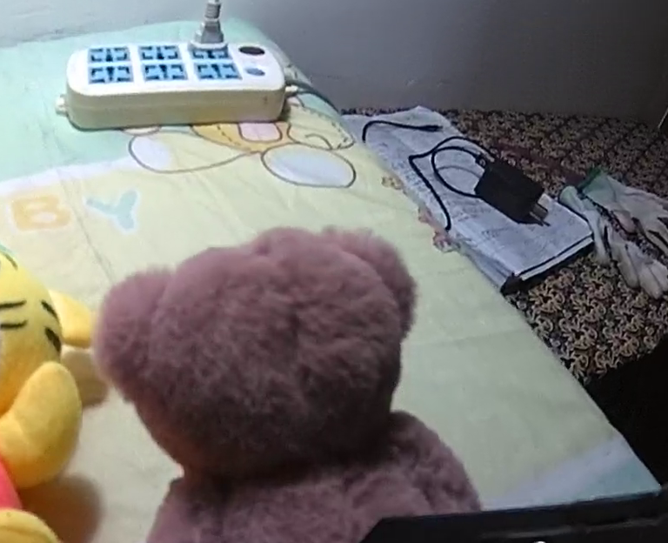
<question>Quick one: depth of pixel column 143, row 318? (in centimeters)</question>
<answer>Roughly 12.4 centimeters.</answer>
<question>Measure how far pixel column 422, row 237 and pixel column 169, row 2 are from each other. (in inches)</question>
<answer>Approximately 15.7 inches.</answer>
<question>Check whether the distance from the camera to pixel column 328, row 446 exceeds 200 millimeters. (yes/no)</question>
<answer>No</answer>
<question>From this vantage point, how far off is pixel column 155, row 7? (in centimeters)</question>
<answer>It's 61.4 centimeters away.</answer>
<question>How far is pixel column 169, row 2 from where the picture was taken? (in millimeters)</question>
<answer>Around 617 millimeters.</answer>
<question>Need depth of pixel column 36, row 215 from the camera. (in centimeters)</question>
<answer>About 36.7 centimeters from the camera.</answer>
